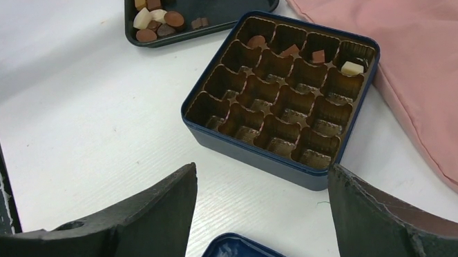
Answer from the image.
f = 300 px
1. Is the gripper to the left of the chocolate at 144,34 in the image? (Y/N)
N
2. If the gripper moves 40cm in the direction it points, is it still short of the chocolate at 144,34, or not? (Y/N)
N
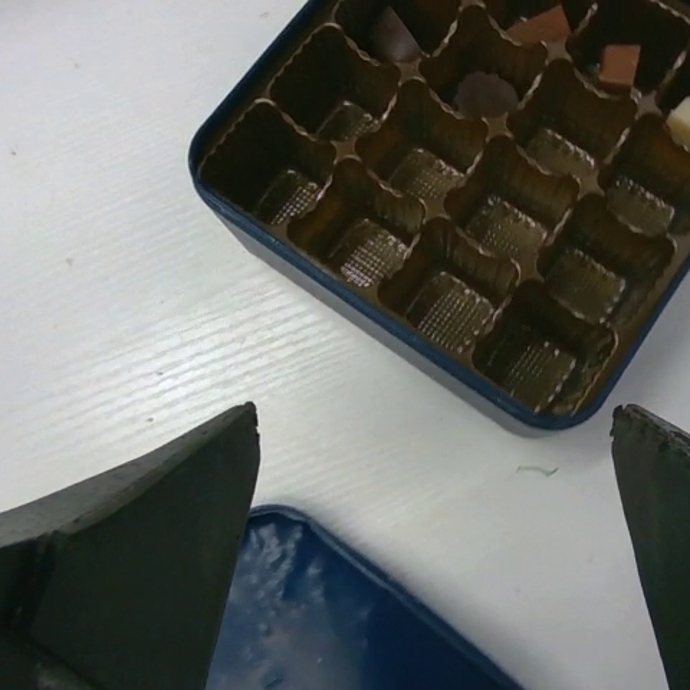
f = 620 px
3. Is the gripper to the left of the tray at 327,628 in the image? (Y/N)
N
4. If the gripper moves 30cm in the direction it points, is it still short of the gold gridded insert, or not? (Y/N)
N
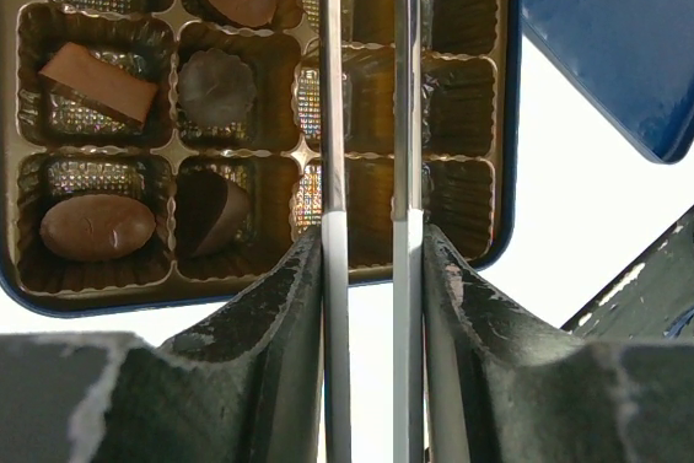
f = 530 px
5. Is the gripper to the left of the gold gridded insert in the image? (Y/N)
N
6. If the gripper moves 3cm in the direction it points, is it still short of the gold gridded insert, or not? (Y/N)
Y
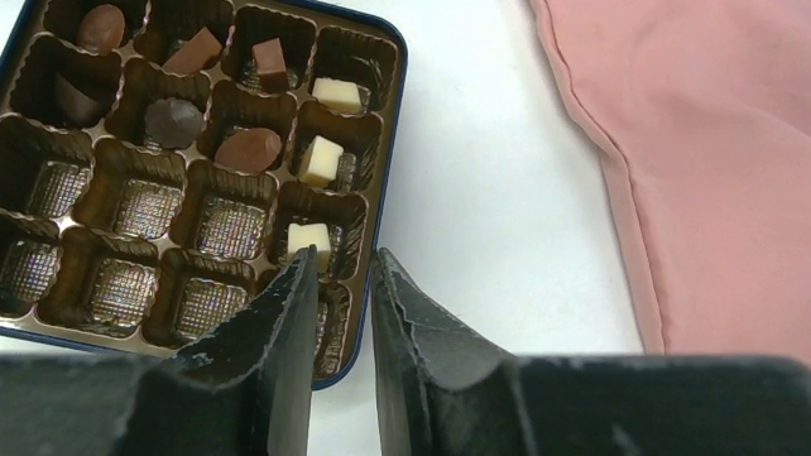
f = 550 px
7. Is the gripper to the left of the pink cloth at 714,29 in the image? (Y/N)
Y
8. If the gripper moves 30cm in the direction it points, is it still short of the pink cloth, or not? (Y/N)
N
